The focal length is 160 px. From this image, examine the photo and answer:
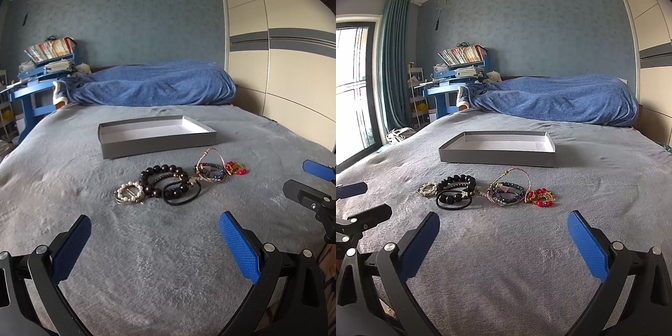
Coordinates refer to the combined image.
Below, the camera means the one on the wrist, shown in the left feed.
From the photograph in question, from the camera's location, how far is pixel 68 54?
3.752 feet

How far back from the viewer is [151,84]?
1044mm

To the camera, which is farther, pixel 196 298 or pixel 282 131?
pixel 282 131

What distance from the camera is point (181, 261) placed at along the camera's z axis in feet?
0.463

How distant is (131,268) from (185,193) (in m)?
0.142

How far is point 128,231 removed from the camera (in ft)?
0.578

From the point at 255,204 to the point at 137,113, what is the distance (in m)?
0.654

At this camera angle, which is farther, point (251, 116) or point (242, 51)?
point (242, 51)

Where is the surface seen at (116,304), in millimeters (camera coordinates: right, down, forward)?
(-42, 118, 94)

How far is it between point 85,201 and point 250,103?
195.3 centimetres

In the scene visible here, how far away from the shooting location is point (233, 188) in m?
0.258

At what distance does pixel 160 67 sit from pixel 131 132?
1.050 m

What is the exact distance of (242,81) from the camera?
5.367 ft

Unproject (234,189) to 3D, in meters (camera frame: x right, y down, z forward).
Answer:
(0.115, 0.036, 0.257)

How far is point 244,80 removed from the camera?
1.600 m

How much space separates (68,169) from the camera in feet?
0.942

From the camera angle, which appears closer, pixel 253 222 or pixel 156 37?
pixel 253 222
